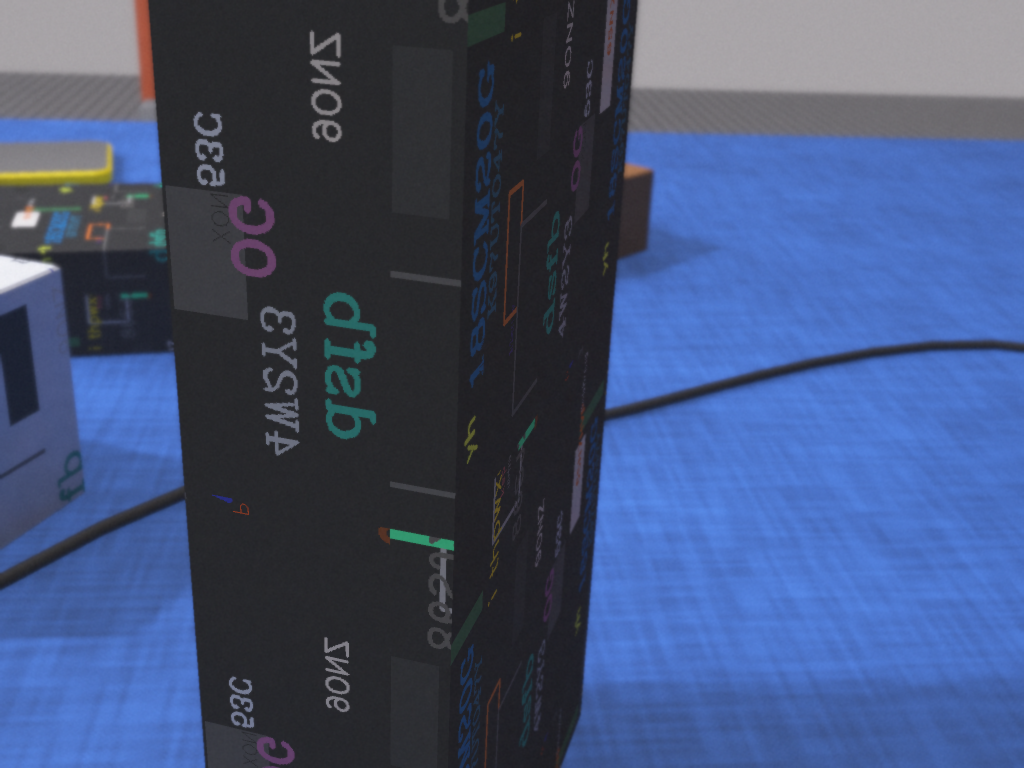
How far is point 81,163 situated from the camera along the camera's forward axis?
0.647 m

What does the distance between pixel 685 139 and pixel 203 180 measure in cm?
69.6

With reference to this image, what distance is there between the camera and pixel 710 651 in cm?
28.9

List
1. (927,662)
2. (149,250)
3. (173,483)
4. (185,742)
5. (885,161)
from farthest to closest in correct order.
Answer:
(885,161)
(149,250)
(173,483)
(927,662)
(185,742)

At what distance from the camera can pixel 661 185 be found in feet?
2.261

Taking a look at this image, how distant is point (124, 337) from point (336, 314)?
0.318 metres

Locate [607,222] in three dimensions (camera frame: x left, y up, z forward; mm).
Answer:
(-16, 27, 208)

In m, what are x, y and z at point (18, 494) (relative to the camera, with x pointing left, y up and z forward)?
(0.128, -0.029, 0.317)

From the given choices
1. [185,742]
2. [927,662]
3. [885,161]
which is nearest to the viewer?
[185,742]

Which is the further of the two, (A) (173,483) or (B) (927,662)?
(A) (173,483)

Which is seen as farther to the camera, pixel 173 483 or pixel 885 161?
pixel 885 161

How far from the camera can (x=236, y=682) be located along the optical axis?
0.163 meters

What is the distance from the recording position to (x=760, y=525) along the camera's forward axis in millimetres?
344

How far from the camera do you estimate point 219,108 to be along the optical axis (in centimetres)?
13.2

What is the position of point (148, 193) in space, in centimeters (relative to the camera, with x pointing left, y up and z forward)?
(14.4, 7.5, 48.3)

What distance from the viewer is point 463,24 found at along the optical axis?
121 mm

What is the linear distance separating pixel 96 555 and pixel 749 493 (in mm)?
184

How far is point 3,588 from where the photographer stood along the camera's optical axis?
0.298 m

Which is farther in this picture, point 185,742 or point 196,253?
point 185,742

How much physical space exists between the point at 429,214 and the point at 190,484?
49 mm

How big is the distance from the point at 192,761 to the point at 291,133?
16.1 cm

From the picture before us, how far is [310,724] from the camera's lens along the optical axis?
0.162m

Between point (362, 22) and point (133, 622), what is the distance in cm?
20.4
